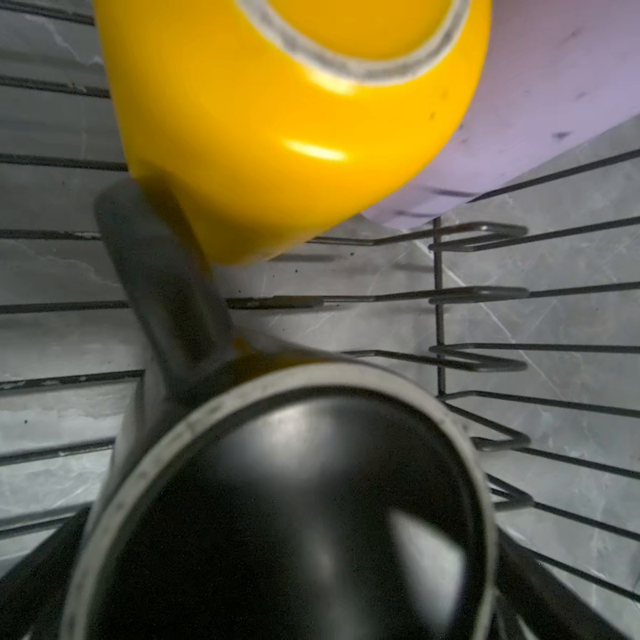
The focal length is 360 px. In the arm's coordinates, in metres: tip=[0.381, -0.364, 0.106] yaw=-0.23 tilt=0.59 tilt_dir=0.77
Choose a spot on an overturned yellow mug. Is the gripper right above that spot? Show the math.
Overturned yellow mug: pixel (277, 139)
Spot straight below the gripper: (218, 437)
Gap right in the picture ≈ -0.012 m (as if seen from straight overhead; perspective puts the point's pixel right of the landing spot)
Gap up in the picture ≈ 0.078 m
Picture right, in the arm's axes = (cos(yaw), sin(yaw)) = (cos(-0.23), sin(-0.23)) = (0.974, -0.228)
Picture up, in the arm's axes = (-sin(yaw), cos(yaw)) = (0.228, 0.974)
Move = gap right * picture right + gap up * picture up = -0.012 * (0.974, -0.228) + 0.078 * (0.228, 0.974) = (0.006, 0.079) m
Goal = tip + move = (0.381, -0.364) + (0.006, 0.079) = (0.387, -0.285) m
Length of the move = sqrt(0.006^2 + 0.079^2) = 0.079 m
Lined up (within 0.02 m)? 0.079 >= 0.02, so no
